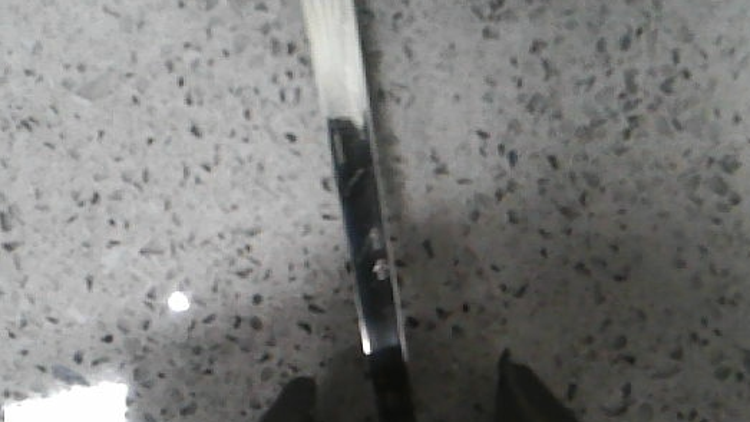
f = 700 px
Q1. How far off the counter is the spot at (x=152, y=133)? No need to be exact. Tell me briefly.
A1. Measured up from the counter, the spot at (x=152, y=133) is at 0 millimetres.

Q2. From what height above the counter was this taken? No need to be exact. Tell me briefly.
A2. The camera is 123 millimetres above the counter.

